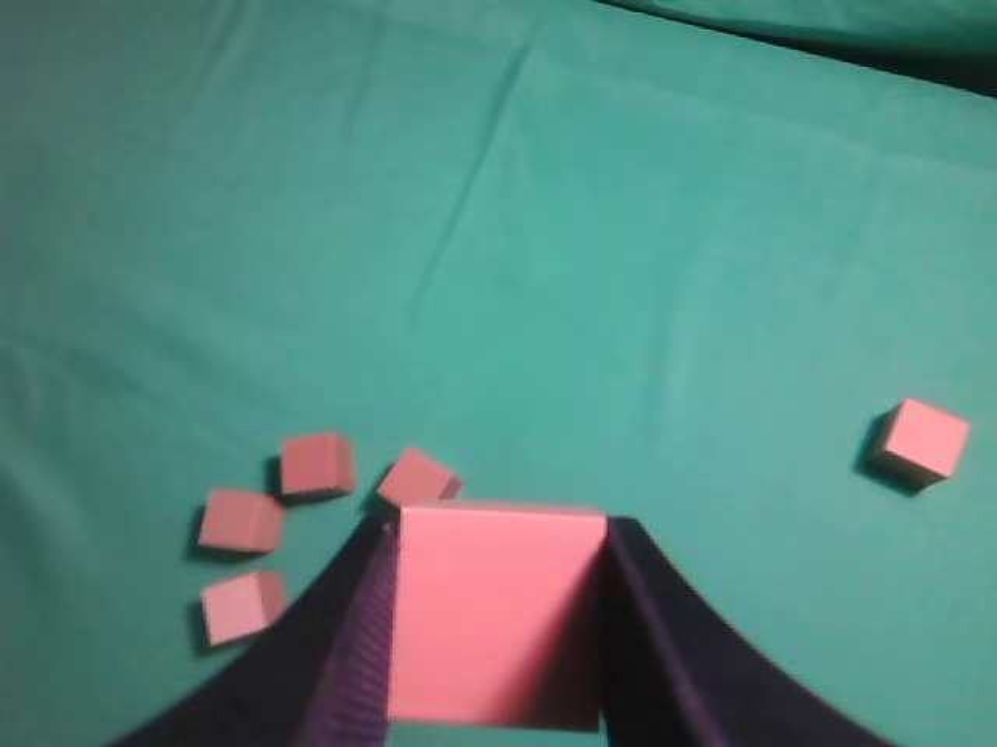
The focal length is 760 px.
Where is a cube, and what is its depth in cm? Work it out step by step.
Position in the image: (496, 610)
Endpoints: (397, 608), (597, 620)
Size in pixels = sqrt((597 - 397)^2 + (620 - 608)^2) = 200 px
Actual size: about 2.8 cm
Distance from the camera = focal length * actual size / size in pixels = 760 * 2.8 / 200 = 10.6 cm
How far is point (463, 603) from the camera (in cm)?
10.8
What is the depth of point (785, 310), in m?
0.44
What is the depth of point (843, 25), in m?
0.47
